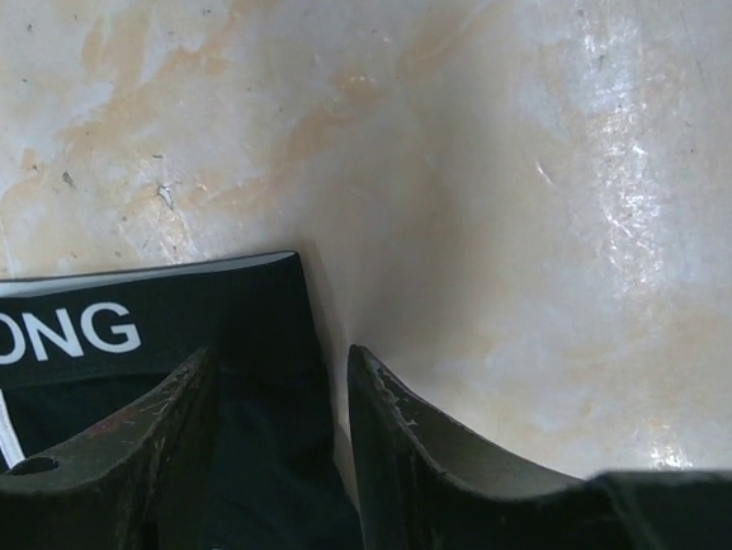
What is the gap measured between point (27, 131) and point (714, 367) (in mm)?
184

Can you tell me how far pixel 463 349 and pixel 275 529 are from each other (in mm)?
86

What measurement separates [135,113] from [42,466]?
0.315 ft

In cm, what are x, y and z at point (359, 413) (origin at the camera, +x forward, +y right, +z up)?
(11.7, -0.2, -2.9)

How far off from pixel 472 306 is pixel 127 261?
96mm

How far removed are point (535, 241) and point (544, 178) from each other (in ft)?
0.048

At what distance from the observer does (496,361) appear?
0.145 metres

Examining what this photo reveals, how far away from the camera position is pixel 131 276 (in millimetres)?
152

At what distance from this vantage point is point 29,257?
0.514 ft

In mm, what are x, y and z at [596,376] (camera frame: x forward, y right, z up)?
(143, 56, -25)

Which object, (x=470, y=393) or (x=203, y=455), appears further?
(x=470, y=393)

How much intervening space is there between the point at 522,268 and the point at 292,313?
58mm

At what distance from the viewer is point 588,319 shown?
0.137 m

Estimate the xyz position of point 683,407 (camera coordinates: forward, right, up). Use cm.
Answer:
(14.2, 7.6, -3.2)

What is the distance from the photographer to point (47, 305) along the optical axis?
0.512ft

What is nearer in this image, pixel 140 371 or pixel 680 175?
pixel 680 175

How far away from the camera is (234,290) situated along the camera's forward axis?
14.5 cm

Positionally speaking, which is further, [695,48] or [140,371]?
[140,371]

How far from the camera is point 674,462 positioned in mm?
149

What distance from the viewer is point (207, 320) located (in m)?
0.150

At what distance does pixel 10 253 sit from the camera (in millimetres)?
157
